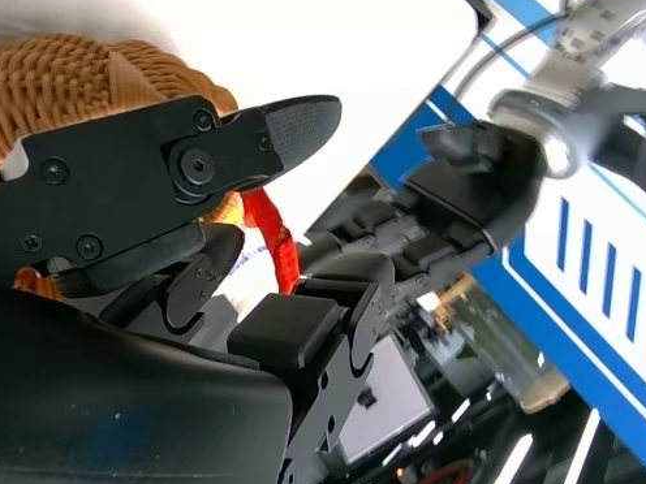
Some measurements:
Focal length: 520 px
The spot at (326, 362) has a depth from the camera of 0.11 metres.
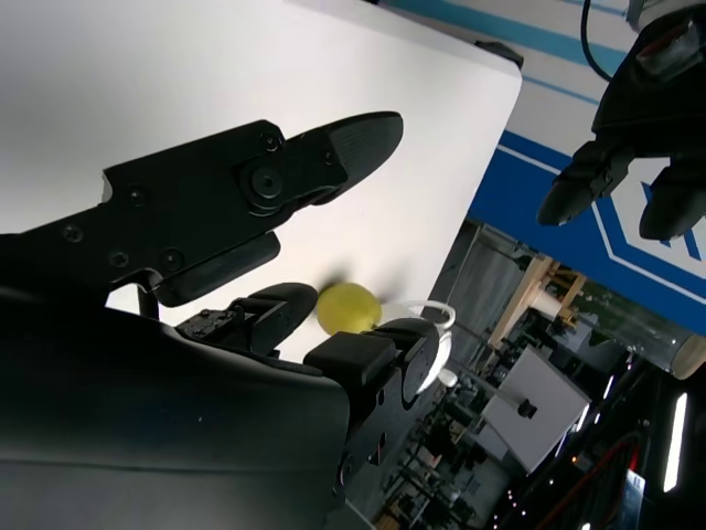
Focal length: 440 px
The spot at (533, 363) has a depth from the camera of 1.83 metres.
